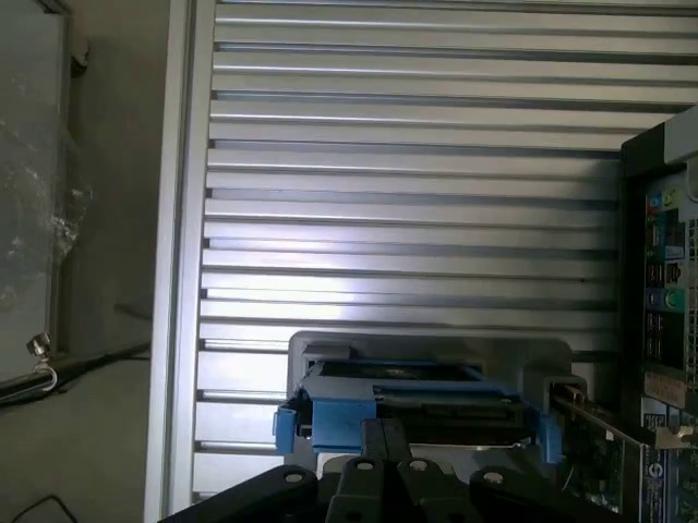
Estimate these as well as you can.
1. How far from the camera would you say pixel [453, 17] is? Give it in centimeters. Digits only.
34.3
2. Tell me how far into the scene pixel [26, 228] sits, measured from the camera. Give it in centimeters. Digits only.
104.3
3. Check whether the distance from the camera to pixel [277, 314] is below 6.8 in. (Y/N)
N.
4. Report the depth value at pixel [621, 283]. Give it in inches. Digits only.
12.7
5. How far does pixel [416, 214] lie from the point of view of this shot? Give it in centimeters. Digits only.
33.6
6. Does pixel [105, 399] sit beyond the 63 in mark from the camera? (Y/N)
N.
